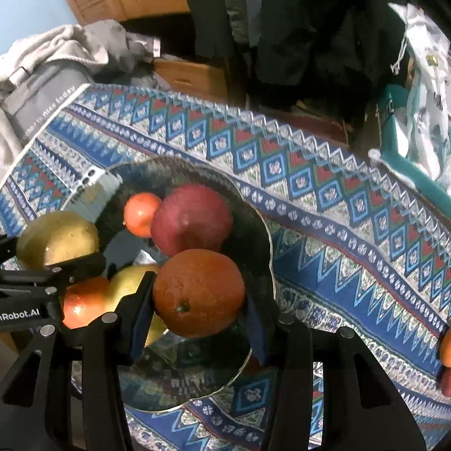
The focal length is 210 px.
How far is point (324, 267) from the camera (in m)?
0.17
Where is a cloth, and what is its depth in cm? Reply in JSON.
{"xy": [119, 57], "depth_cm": 48.5}
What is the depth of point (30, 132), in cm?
34.5
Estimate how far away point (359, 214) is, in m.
0.17
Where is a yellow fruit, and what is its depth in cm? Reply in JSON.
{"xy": [124, 284], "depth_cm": 15.3}
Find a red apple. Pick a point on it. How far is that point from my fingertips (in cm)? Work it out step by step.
Where the fingertips would meet: at (199, 283), depth: about 12.9 cm
Red apple: at (194, 217), depth: about 15.8 cm
Forward = object depth - fingertip depth = 15.8 - 12.9 = 2.9 cm
Right of the fingertips: about -0.4 cm
Down from the fingertips: about -4.2 cm
Total distance = sqrt(forward^2 + right^2 + down^2) = sqrt(2.9^2 + (-0.4)^2 + (-4.2)^2) = 5.1 cm
